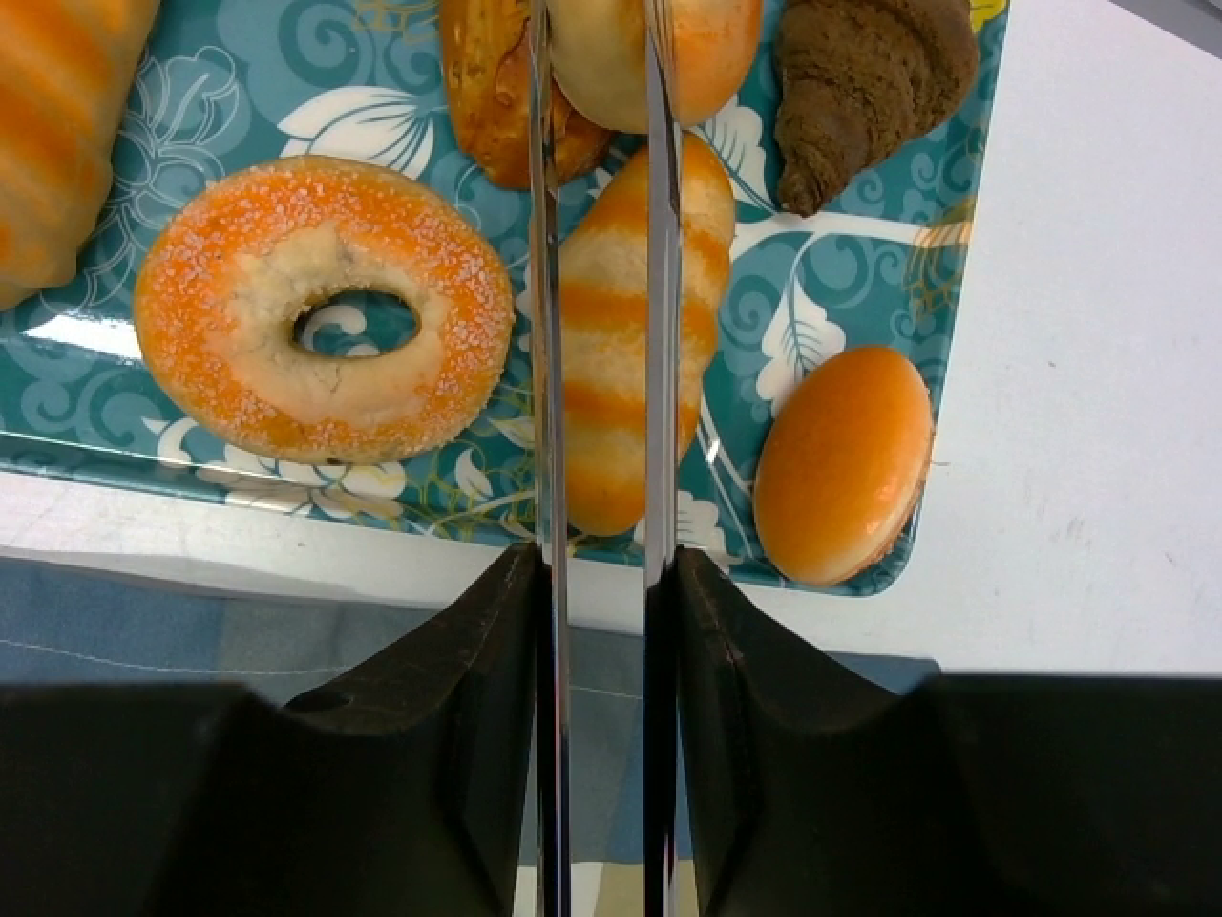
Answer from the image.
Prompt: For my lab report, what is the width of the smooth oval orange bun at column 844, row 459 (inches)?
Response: 2.2 inches

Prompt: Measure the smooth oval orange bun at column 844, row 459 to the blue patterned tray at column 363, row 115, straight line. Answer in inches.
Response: 7.2 inches

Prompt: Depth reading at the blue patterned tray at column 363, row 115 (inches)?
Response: 8.9 inches

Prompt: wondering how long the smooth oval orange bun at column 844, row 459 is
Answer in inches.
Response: 3.3 inches

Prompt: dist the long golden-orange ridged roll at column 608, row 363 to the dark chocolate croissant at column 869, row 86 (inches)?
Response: 5.0 inches

